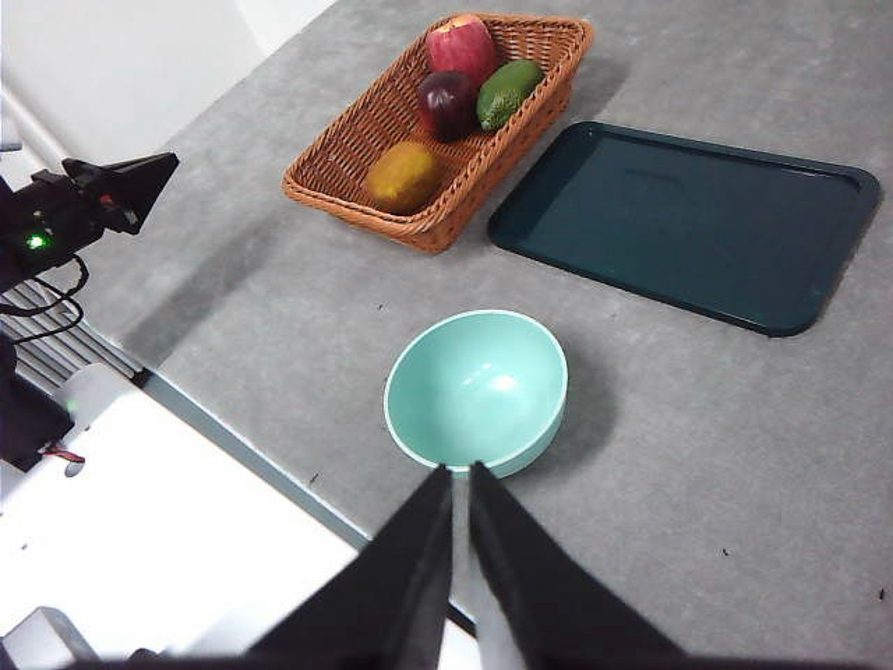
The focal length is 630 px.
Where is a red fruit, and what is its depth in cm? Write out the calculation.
Position in the image: (461, 45)
Opposite edges: (432, 69), (491, 40)
Span in pixels = sqrt((491 - 432)^2 + (69 - 40)^2) = 66 px
Real span ≈ 6.5 cm
Depth = focal length * real span / span in pixels = 630 * 6.5 / 66 = 62.0 cm
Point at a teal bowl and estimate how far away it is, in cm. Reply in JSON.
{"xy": [476, 390], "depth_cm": 45.3}
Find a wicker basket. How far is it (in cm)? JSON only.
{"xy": [324, 177], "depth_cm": 61.6}
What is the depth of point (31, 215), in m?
0.470
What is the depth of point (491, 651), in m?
0.099
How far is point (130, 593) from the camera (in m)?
0.439
